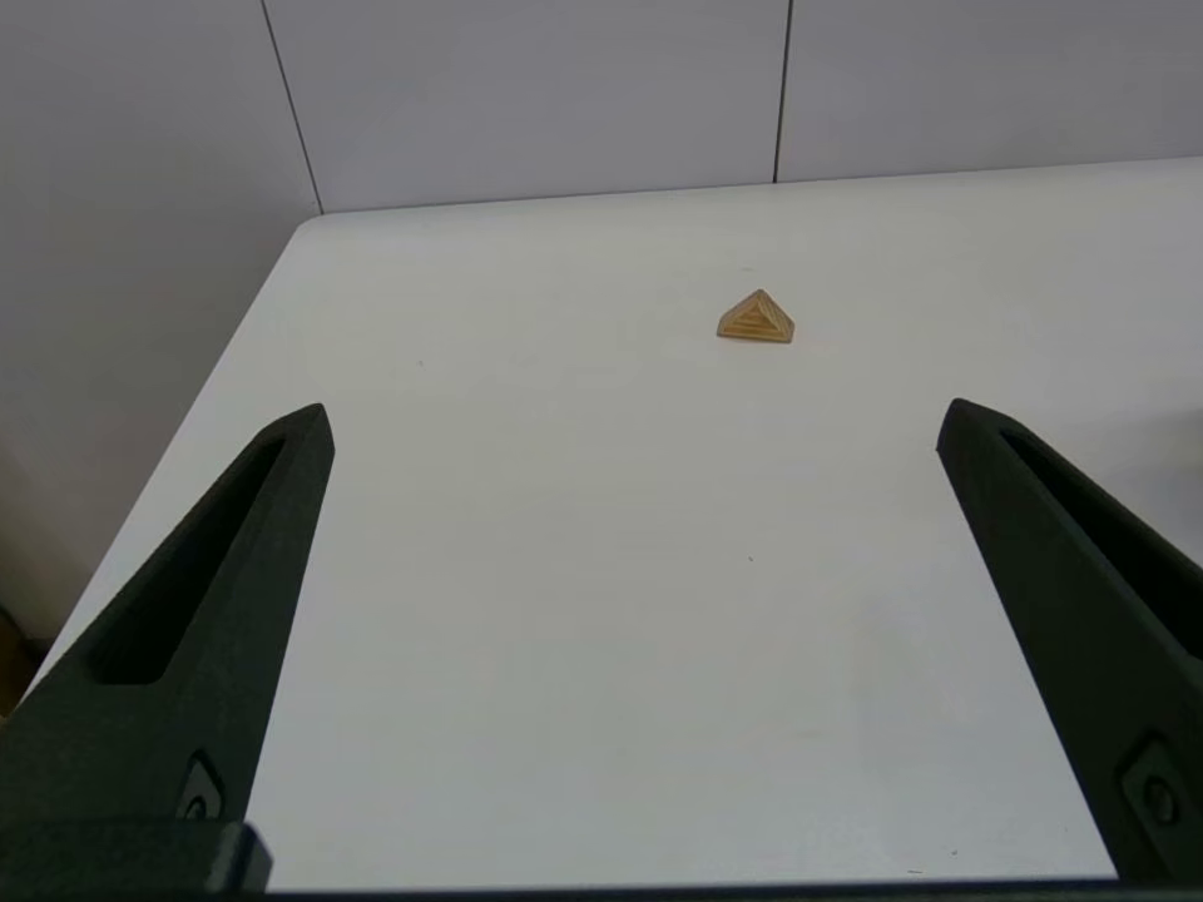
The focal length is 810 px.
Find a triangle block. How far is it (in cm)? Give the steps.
Pixel: (757, 321)
Edges: (726, 312), (788, 317)
Apparent size = sqrt((788 - 726)**2 + (317 - 312)**2) = 62 px
Physical size ~ 4.0 cm
Depth = focal length * physical size / apparent size = 810 * 4.0 / 62 = 52.3 cm
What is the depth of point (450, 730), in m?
0.321
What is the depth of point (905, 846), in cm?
27.7
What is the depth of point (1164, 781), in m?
0.076
